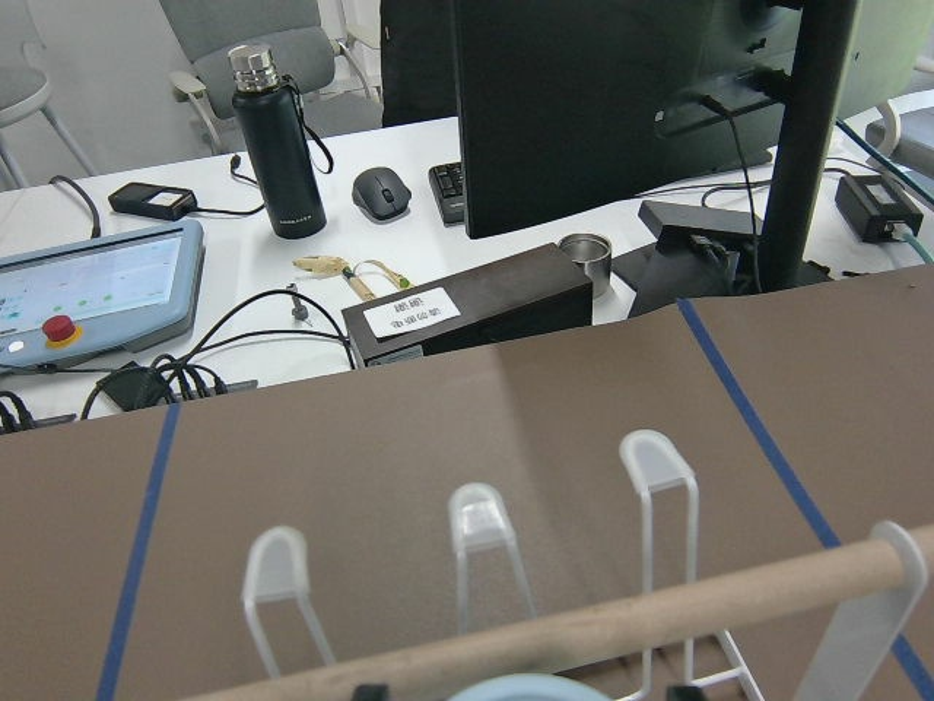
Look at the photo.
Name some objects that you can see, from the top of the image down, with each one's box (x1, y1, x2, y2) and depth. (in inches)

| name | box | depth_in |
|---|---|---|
| gray office chair | [0, 0, 96, 187] | 62.1 |
| black computer monitor | [452, 0, 931, 289] | 20.7 |
| black thermos bottle | [228, 44, 327, 240] | 30.0 |
| black keyboard | [429, 162, 464, 225] | 35.9 |
| black computer mouse | [352, 166, 412, 222] | 35.0 |
| black power adapter | [835, 175, 922, 242] | 28.6 |
| black power adapter | [108, 183, 198, 221] | 37.6 |
| metal cup | [557, 234, 611, 298] | 28.3 |
| black cardboard box | [343, 244, 593, 365] | 24.8 |
| black power adapter | [96, 361, 171, 412] | 25.9 |
| white stool | [448, 483, 536, 634] | 8.8 |
| white stool | [242, 526, 336, 678] | 8.6 |

